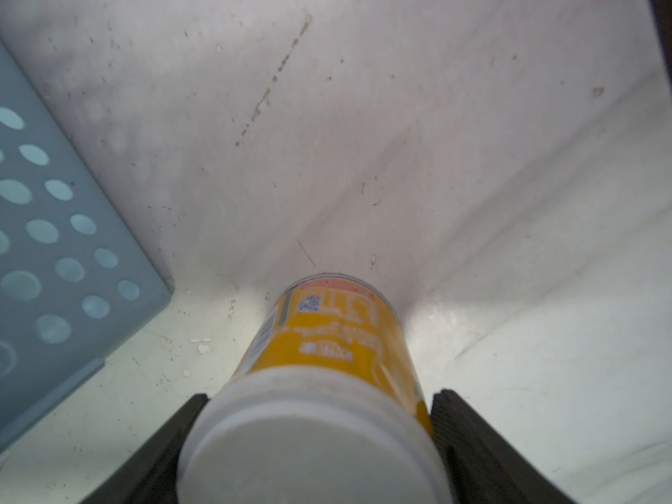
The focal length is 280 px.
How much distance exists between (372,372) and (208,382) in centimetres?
11.5

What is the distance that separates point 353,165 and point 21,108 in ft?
0.438

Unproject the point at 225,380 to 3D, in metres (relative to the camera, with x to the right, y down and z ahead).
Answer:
(-0.059, 0.063, 0.148)

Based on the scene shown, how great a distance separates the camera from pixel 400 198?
120 millimetres

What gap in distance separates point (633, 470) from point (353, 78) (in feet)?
0.685

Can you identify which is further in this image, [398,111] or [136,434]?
[136,434]

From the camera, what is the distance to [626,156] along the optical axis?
0.362ft

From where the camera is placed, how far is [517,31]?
0.103 m

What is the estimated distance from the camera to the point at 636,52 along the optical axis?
0.102 m

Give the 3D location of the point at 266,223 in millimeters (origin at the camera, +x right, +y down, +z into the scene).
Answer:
(-32, -12, 126)

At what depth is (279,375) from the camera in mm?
65

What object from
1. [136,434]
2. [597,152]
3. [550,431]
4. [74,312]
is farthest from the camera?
[136,434]

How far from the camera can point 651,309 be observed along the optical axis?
123mm

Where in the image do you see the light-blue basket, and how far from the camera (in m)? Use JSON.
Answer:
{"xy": [53, 209], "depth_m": 0.098}

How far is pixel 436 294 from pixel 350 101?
85 millimetres

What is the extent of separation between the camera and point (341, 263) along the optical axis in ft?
0.420

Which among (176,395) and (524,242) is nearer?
(524,242)

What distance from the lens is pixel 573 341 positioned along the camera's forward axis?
129 millimetres
